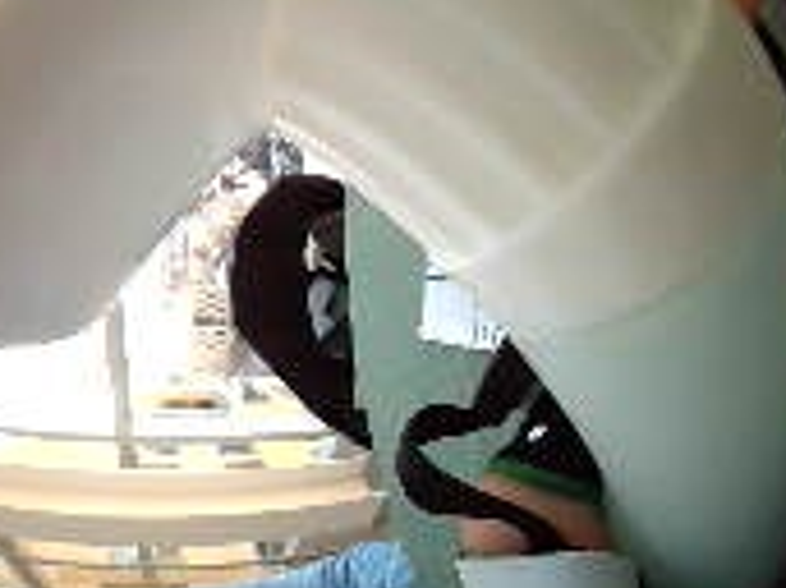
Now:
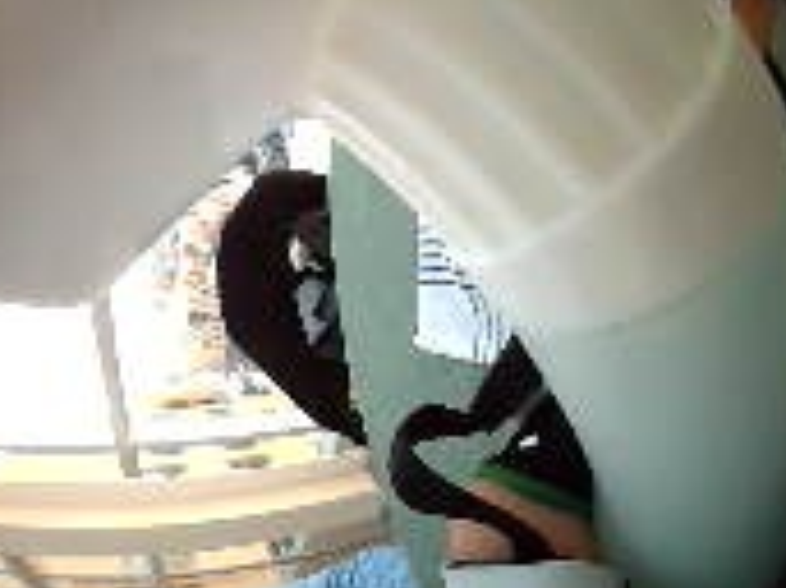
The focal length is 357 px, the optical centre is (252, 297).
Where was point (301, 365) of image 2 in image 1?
[307, 363]
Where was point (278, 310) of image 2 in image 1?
[287, 308]
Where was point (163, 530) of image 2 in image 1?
[157, 522]
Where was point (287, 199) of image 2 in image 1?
[306, 202]
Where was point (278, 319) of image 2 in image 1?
[287, 318]
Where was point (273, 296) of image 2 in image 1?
[283, 295]
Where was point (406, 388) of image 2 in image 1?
[413, 388]
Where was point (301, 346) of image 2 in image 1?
[308, 344]
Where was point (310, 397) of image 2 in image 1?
[315, 395]
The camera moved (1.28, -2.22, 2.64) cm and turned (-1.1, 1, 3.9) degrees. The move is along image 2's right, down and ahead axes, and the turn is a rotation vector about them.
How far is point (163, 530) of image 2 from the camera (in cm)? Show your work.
In image 1: (157, 522)
Lens distortion: too large to triangulate
Depth by eye: about 128.5 cm
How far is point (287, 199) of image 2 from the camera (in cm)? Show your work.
In image 1: (306, 202)
Lens distortion: small
Corrected for the turn = (306, 202) rotated by (1.1, -1, -3.9) degrees = (293, 192)
Disparity in y = 192 - 199 = -7 px, too small to triangulate
Depth by eye: about 73.9 cm
